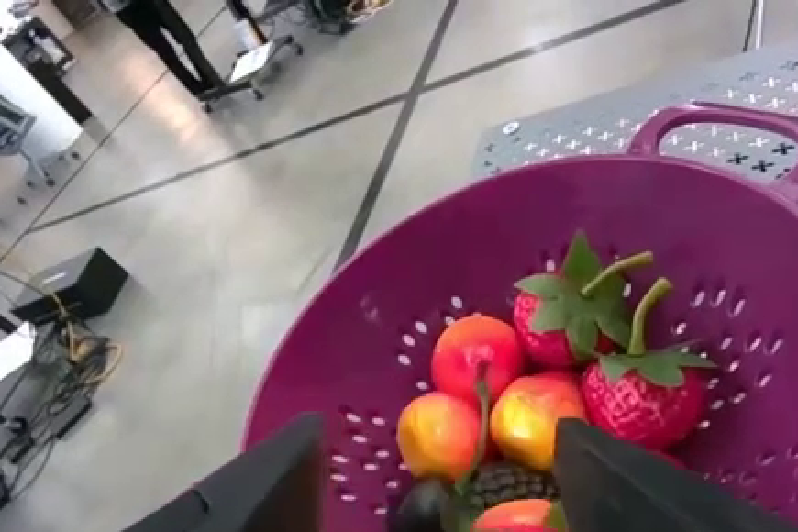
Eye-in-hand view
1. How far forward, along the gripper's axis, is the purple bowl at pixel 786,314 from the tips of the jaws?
Around 3 cm
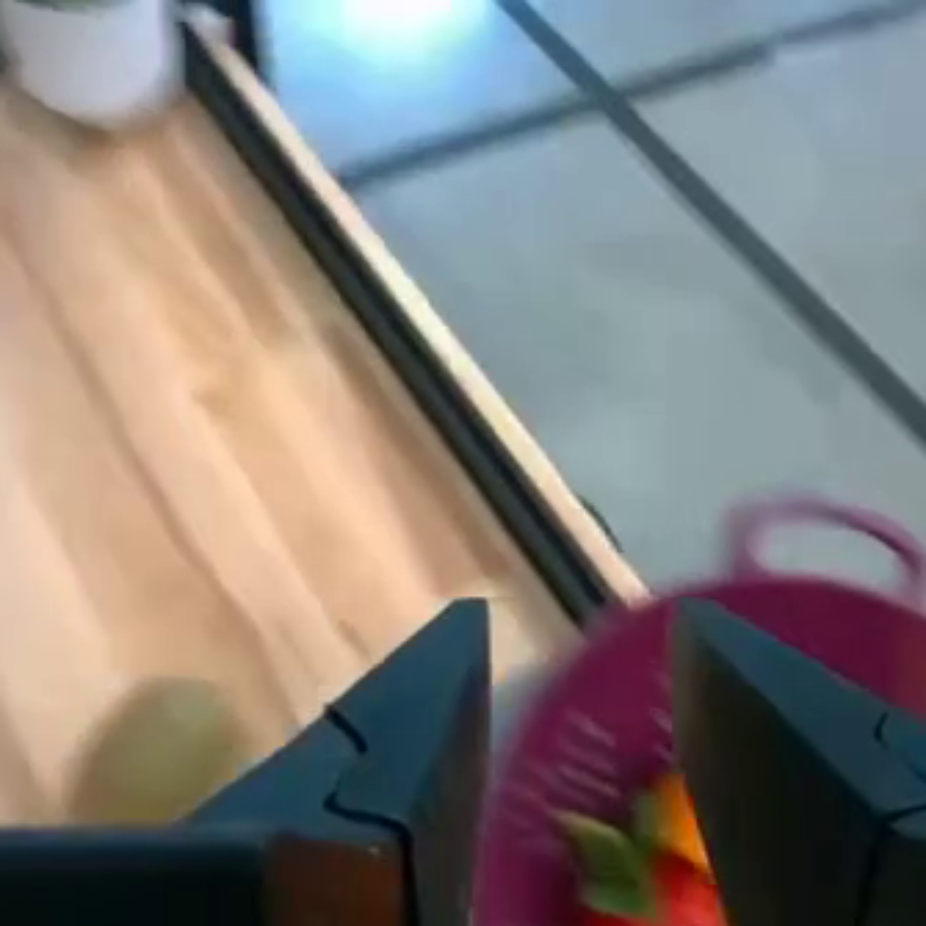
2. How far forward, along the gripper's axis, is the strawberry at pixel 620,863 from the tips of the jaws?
Around 7 cm
